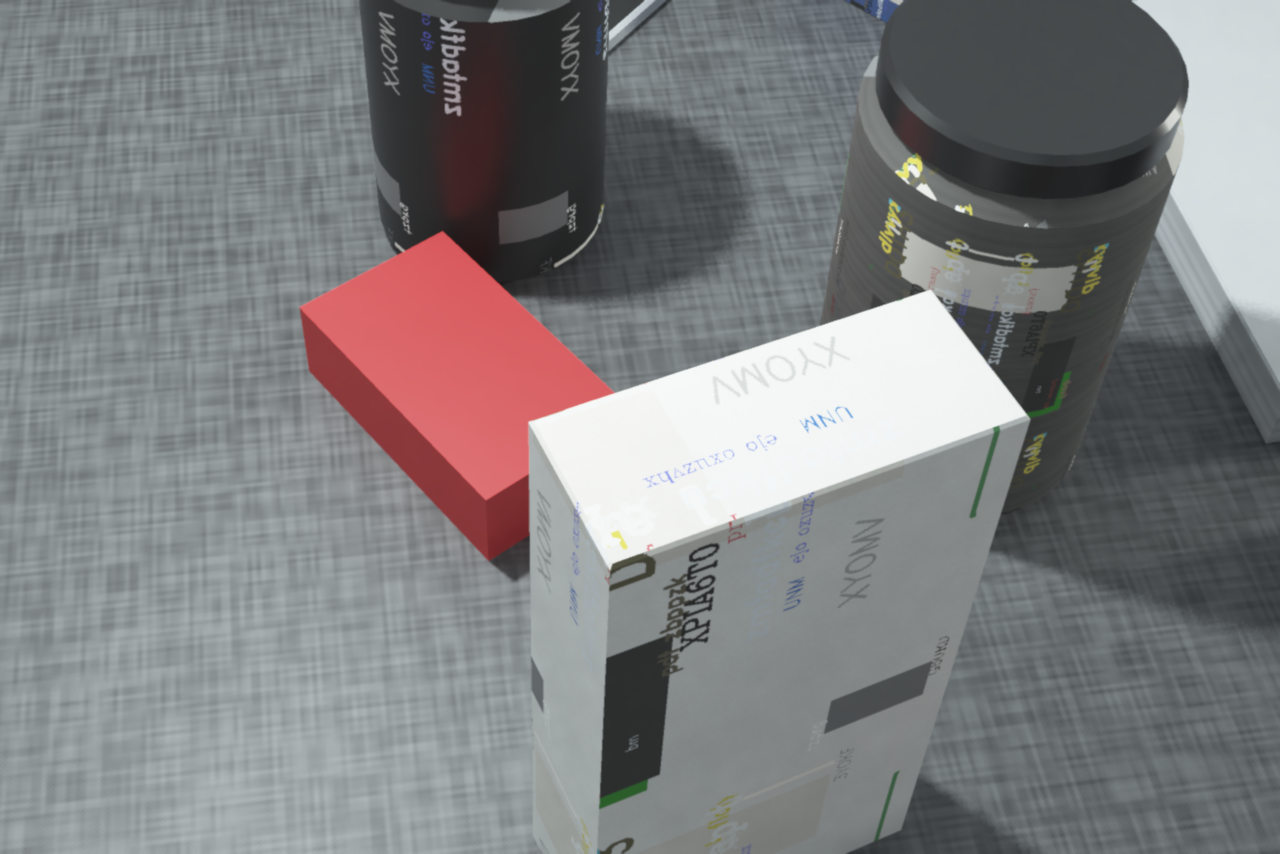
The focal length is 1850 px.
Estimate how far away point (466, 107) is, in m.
0.57
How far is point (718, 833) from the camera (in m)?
0.46
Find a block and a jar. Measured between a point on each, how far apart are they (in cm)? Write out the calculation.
Block: pixel (446, 381), depth ≈ 56.5 cm
Jar: pixel (1014, 192), depth ≈ 47.0 cm
Offset across the image ≈ 16.1 cm
Depth offset = 56.5 - 47.0 = 9.5 cm
Total distance = √(offset across the image² + depth offset²) = √(16.1² + 9.5²) = 18.7 cm
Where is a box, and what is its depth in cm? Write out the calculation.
Position in the image: (760, 587)
Edge pixels: (530, 576), (982, 570)
Size in the image = √((982 - 530)² + (576 - 570)²) = 452 px
Actual size ≈ 10.0 cm
Depth = focal length · actual size / size in the image = 1850 · 10.0 / 452 = 40.9 cm
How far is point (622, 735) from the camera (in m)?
0.40
